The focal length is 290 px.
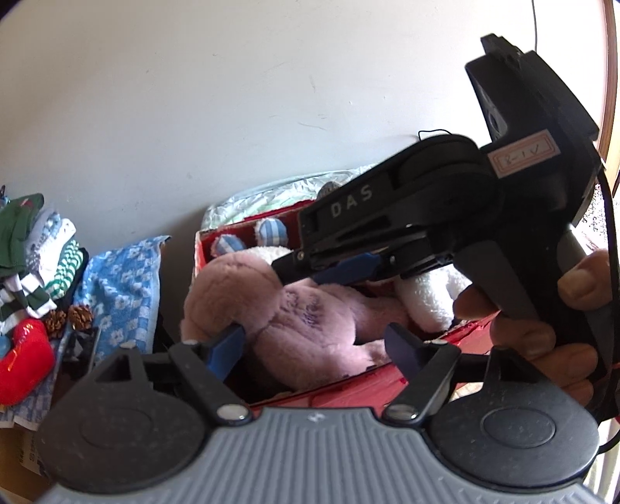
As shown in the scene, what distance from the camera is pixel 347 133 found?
600mm

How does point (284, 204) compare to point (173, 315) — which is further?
point (173, 315)

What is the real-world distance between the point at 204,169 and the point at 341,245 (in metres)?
0.531

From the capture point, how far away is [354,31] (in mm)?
462

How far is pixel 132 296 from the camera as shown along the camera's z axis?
400mm

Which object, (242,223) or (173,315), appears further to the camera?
(173,315)

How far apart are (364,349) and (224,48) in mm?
568

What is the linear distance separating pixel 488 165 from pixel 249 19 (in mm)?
564

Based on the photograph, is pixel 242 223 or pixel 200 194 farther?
pixel 200 194

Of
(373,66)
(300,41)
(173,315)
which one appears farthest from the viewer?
(173,315)

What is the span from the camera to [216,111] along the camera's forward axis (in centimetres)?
50.0

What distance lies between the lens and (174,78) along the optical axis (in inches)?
17.01

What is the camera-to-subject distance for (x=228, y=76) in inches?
18.30

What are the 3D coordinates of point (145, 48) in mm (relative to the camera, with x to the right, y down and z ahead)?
(-342, -409, 372)

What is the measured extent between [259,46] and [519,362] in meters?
0.608

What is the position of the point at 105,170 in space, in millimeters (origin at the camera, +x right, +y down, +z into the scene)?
(-471, -192, 484)

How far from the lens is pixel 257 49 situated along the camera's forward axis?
1.463ft

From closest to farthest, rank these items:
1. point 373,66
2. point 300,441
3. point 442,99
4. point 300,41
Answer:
point 300,441
point 300,41
point 373,66
point 442,99

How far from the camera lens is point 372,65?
1.697 feet

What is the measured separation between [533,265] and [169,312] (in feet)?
2.697

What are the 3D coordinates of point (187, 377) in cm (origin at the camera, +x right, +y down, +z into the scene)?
(-3.8, 3.5, 7.2)

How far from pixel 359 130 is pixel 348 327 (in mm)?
540

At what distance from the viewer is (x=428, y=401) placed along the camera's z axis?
2.47 inches
